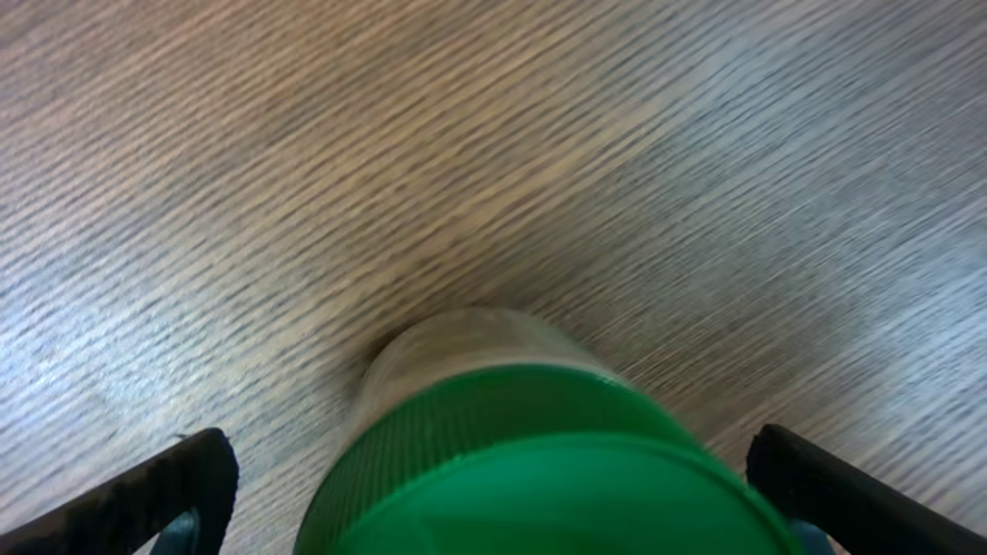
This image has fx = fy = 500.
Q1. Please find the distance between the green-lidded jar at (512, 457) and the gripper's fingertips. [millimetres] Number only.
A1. 45

